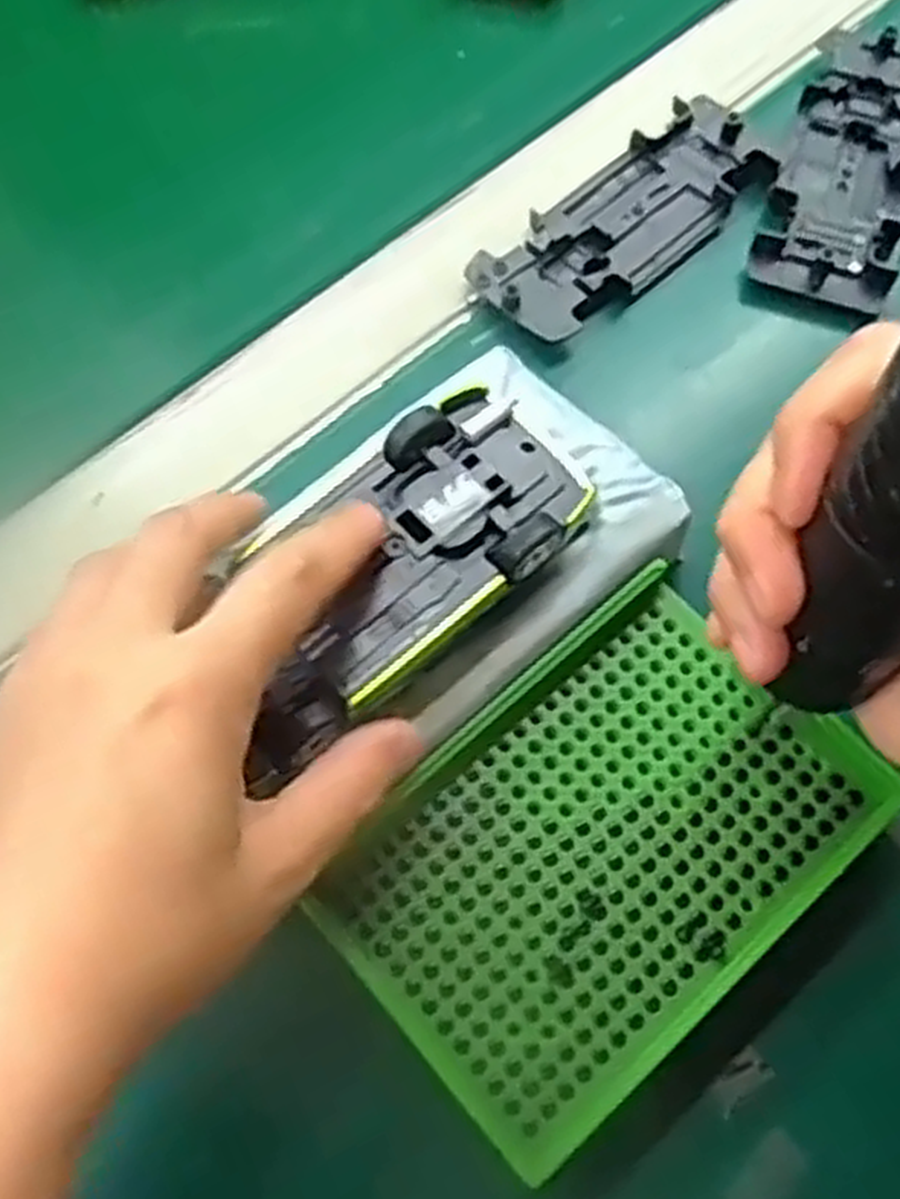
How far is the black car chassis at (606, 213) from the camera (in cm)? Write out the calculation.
Edges: (497, 314), (744, 121)
Actual size ≈ 11.2 cm
Apparent size = √((744 − 497)² + (314 − 121)²) = 313 px
Focal length ≈ 1100 px
Distance = focal length × actual size ÷ apparent size = 1100 × 11.2 ÷ 313 = 39.4 cm
